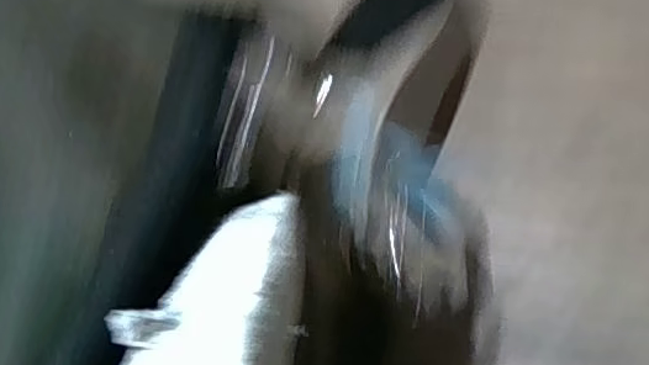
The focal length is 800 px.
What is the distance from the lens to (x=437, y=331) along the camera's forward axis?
0.892 feet

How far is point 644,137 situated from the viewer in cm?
28.0

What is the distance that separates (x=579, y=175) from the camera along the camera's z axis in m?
0.28

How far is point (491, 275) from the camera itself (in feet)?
0.90

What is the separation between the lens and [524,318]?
0.27 meters

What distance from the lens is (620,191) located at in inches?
10.84

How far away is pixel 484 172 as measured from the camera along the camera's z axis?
0.29 metres

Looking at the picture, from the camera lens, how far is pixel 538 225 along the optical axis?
0.912 ft

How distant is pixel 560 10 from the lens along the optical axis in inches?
12.00
